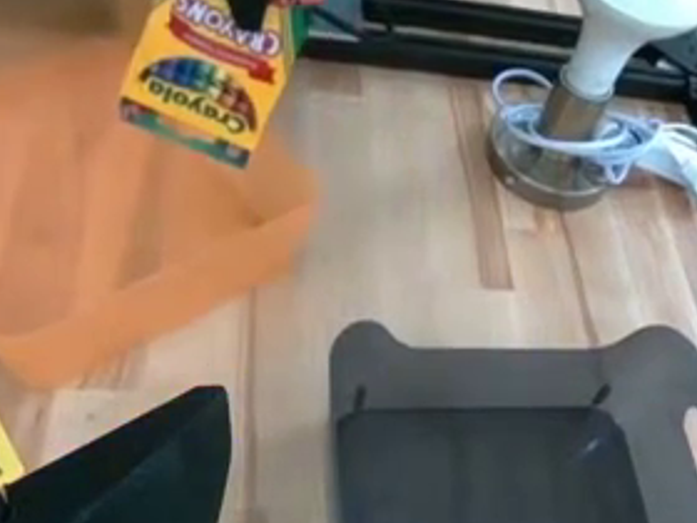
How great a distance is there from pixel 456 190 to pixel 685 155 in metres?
0.177

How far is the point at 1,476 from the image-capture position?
0.396 m

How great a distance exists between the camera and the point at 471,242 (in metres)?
0.535

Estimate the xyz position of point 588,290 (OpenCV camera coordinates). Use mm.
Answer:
(160, 19, 526)

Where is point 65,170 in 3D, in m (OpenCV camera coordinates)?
(-0.171, -0.055, 0.522)

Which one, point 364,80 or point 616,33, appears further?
point 364,80

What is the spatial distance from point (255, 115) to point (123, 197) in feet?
0.448

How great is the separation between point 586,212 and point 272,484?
296 millimetres

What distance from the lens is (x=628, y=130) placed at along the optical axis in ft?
1.841

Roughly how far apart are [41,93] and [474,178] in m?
0.291

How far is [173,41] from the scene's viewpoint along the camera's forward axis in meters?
0.401

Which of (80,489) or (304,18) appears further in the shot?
(304,18)

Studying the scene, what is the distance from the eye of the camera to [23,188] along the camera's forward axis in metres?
0.509

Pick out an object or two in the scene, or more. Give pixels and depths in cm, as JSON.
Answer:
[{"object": "yellow-green crayon box", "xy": [205, 58], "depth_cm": 40.4}, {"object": "black tray", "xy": [521, 479], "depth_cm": 43.8}]

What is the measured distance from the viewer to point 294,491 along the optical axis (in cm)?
41.9

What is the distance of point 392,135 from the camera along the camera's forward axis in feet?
1.915

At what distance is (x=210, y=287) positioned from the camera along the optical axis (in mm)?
458

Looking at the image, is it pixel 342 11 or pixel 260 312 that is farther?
pixel 342 11
